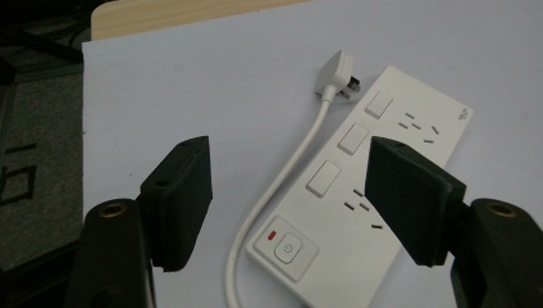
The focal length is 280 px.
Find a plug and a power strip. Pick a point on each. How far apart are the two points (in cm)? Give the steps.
Plug: at (336, 80), depth: about 24.6 cm
Power strip: at (324, 244), depth: about 19.0 cm
Offset across the image: about 12.9 cm
Depth offset = 24.6 - 19.0 = 5.6 cm
Straight-line distance = sqrt(offset across the image^2 + depth offset^2) = sqrt(12.9^2 + 5.6^2) = 14.1 cm
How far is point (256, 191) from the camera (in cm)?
23.1
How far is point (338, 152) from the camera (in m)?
0.221
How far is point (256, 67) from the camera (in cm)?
29.0
